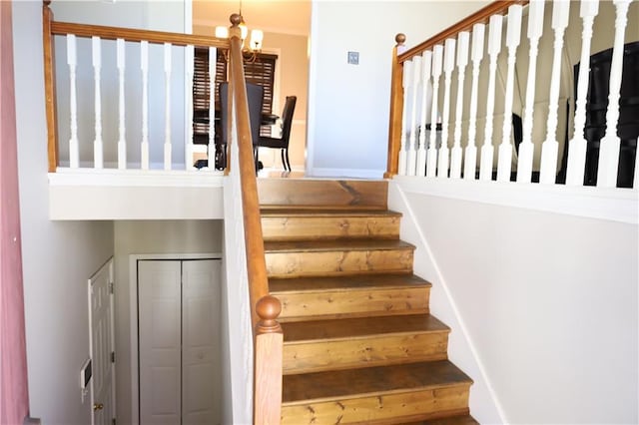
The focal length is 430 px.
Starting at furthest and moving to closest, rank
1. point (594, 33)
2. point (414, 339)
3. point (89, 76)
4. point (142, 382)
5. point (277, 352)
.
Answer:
point (142, 382), point (89, 76), point (594, 33), point (414, 339), point (277, 352)

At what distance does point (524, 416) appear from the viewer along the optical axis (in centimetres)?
181

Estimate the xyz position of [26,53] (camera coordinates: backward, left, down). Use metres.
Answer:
(-2.10, 1.43, -0.77)

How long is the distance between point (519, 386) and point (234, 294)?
132 cm

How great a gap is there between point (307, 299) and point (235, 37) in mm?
1562

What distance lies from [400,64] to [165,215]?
1.82m

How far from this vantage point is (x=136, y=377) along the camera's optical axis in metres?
4.47

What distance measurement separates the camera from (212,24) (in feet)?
22.6

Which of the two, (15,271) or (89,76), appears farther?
(89,76)

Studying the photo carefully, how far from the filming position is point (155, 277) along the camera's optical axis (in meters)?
4.44

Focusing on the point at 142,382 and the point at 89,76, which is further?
the point at 142,382

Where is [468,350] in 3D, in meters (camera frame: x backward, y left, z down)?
(-2.14, -0.74, 0.69)

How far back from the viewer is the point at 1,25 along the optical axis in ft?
5.28

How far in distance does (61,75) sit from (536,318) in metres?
3.99

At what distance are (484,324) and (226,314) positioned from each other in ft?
4.93

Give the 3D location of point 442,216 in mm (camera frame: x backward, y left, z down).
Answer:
(-2410, -690, 25)

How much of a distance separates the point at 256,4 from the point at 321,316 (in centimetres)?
542

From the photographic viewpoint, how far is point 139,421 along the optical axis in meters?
4.54

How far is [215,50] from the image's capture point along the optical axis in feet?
8.68

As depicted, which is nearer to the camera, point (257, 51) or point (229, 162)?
point (229, 162)

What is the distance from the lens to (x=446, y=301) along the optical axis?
2332mm

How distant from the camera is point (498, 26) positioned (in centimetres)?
200

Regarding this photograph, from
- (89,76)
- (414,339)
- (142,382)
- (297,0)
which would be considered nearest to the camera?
(414,339)
